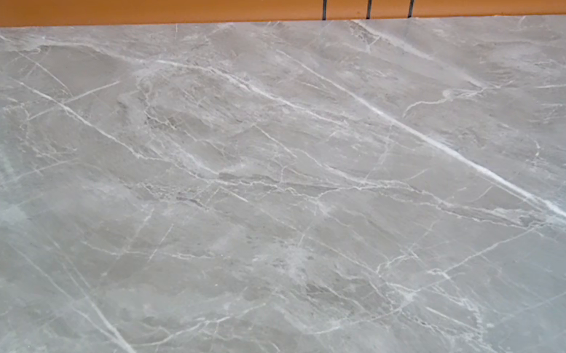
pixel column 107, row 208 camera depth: 25 centimetres.
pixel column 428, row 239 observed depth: 24 centimetres.
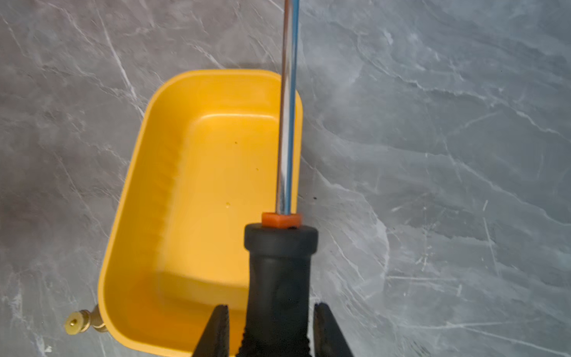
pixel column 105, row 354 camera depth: 27 centimetres.
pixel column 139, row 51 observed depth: 38 centimetres.
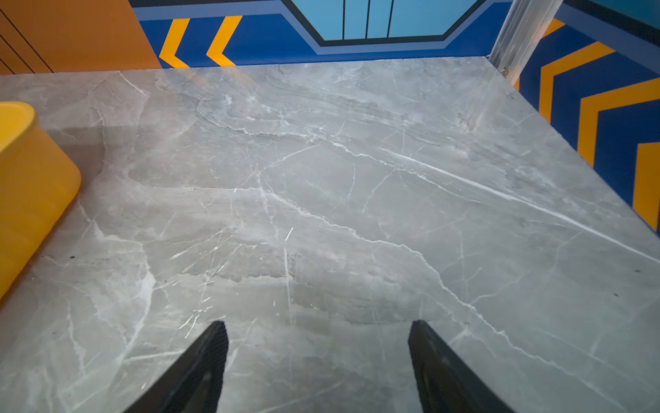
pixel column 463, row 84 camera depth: 31 centimetres.
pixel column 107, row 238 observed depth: 19 centimetres.
